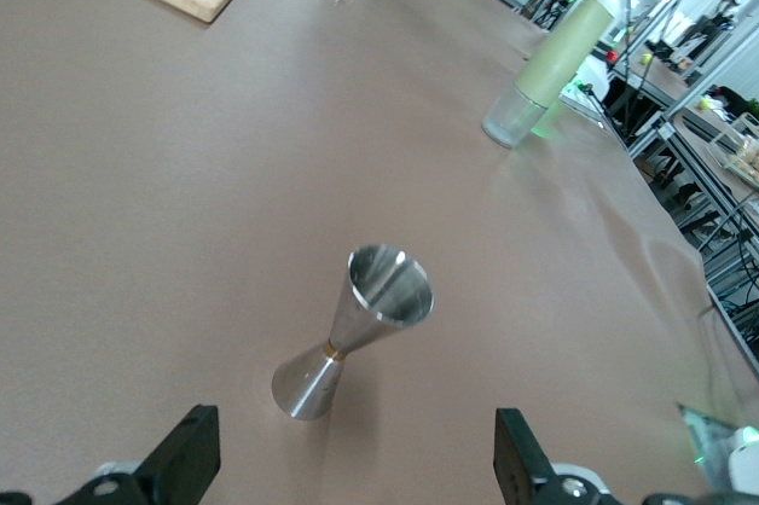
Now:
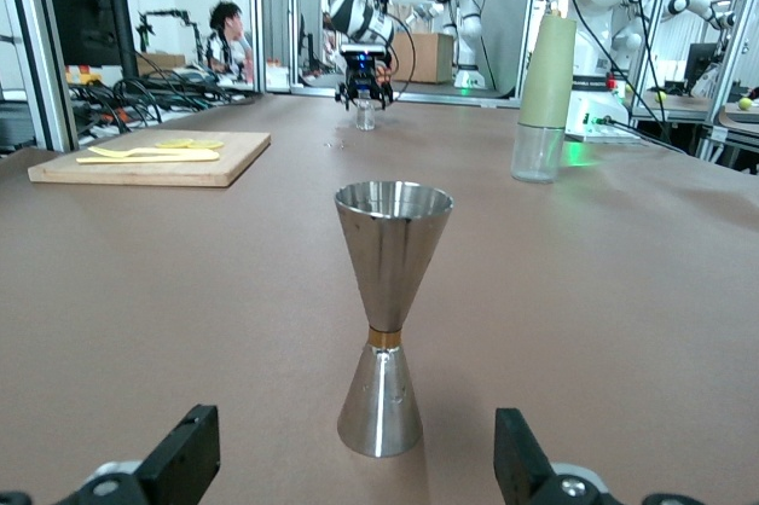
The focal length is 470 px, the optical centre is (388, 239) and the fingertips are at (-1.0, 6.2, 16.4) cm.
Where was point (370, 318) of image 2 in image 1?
[331, 340]
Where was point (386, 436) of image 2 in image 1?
[306, 408]
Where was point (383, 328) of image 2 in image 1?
[338, 348]
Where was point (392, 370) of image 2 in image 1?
[330, 374]
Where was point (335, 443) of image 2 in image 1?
[268, 399]
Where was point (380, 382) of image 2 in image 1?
[317, 375]
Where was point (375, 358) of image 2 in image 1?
[322, 360]
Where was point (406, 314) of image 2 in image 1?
[357, 348]
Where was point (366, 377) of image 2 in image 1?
[309, 368]
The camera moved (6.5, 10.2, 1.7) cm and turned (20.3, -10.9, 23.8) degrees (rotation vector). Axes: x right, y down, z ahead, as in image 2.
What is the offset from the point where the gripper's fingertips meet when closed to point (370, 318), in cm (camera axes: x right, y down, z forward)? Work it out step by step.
Same point in image 1: (331, 340)
Lens distortion: small
Without the rotation = (331, 340) rotated by (-20.3, 10.9, -23.8) degrees = (509, 532)
Parallax in y = 532 - 318 = 214 px
Pixels from centre = 532 - 239 = 293 px
Depth = (focal length * move down - pixels from centre * move ahead) / parallax = (470 * 10.2 - 293 * 1.7) / 214 = (4794 - 498.1) / 214 = 4295.9 / 214 = 20.1 cm
Right of the camera = (x - centre x) * depth / focal length = (370 - 388) * 20.1 / 470 = -0.8 cm
Down from the camera = (y - centre y) * depth / focal length = (318 - 239) * 20.1 / 470 = 3.4 cm
Offset = (right, down, depth) - fingertips = (-0.8, 3.4, 20.1) - (-1.0, 6.2, 16.4) = (0.2, -2.8, 3.7) cm
Would closing now pinch that exact spot? no
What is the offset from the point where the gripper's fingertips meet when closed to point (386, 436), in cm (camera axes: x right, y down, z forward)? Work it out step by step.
Same point in image 1: (306, 408)
Lens distortion: small
Without the rotation = (306, 408) rotated by (-20.3, 10.9, -23.8) degrees = (519, 634)
Parallax in y = 634 - 436 = 198 px
Pixels from centre = 634 - 239 = 395 px
Depth = (focal length * move down - pixels from centre * move ahead) / parallax = (470 * 10.2 - 395 * 1.7) / 198 = (4794 - 671.5) / 198 = 4122.5 / 198 = 20.8 cm
Right of the camera = (x - centre x) * depth / focal length = (386 - 388) * 20.8 / 470 = -0.1 cm
Down from the camera = (y - centre y) * depth / focal length = (436 - 239) * 20.8 / 470 = 8.7 cm
Offset = (right, down, depth) - fingertips = (-0.1, 8.7, 20.8) - (-1.0, 6.2, 16.4) = (0.9, 2.5, 4.4) cm
Would closing now pinch that exact spot? no
